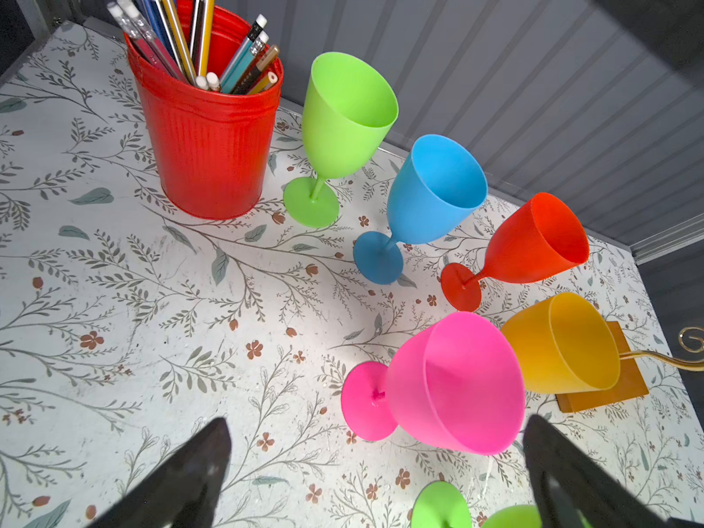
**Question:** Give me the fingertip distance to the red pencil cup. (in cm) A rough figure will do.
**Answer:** Roughly 24 centimeters.

